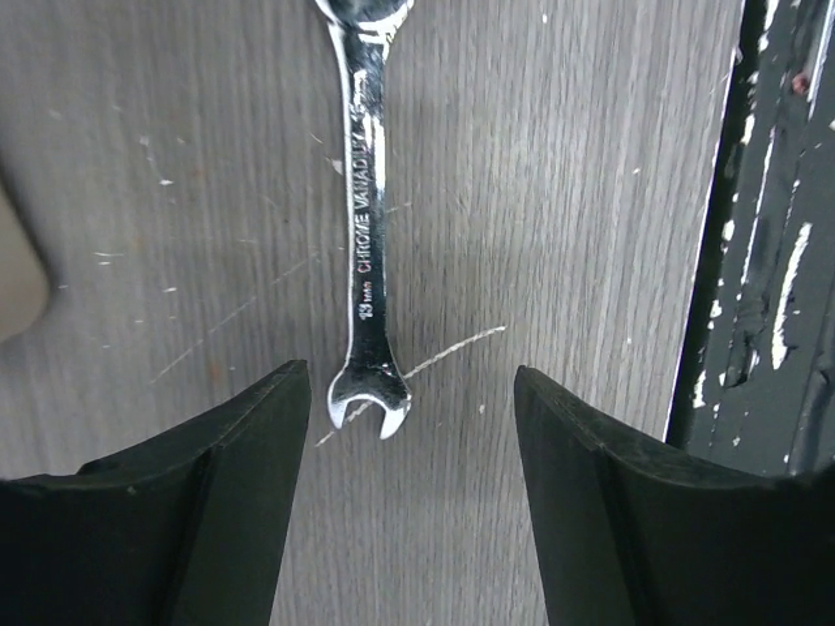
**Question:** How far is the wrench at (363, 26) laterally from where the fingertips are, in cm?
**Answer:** Left 1.4 centimeters.

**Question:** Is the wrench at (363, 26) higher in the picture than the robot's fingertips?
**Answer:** Yes.

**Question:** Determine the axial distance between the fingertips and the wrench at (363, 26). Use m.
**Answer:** 0.076 meters.

